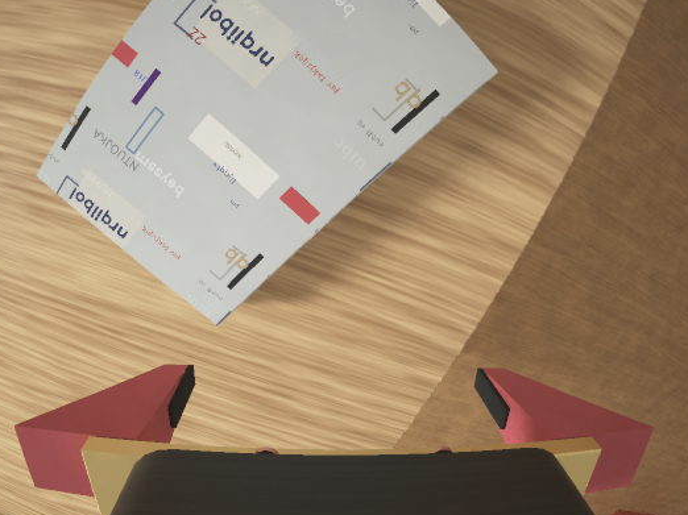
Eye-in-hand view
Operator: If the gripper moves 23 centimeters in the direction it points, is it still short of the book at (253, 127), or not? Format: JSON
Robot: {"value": false}
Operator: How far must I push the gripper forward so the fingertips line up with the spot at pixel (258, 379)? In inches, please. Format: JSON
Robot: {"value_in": 6.5}
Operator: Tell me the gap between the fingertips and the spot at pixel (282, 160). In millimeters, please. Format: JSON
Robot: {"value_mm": 123}
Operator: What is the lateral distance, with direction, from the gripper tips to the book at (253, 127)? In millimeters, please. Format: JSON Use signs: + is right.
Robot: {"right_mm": -35}
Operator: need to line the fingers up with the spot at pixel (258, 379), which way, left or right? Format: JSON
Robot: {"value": "left"}
